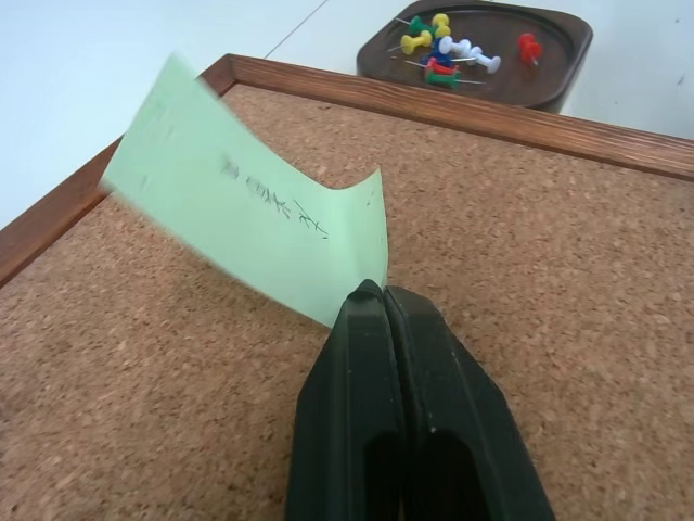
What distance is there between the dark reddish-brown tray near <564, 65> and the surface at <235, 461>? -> ~18.7 cm
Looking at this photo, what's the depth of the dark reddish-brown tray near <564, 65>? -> ~17.3 cm
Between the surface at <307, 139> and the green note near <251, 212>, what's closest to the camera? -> the green note near <251, 212>
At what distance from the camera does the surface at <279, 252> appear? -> ~11.2 cm
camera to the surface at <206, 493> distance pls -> ~8.3 cm
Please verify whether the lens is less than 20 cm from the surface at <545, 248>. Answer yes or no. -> yes
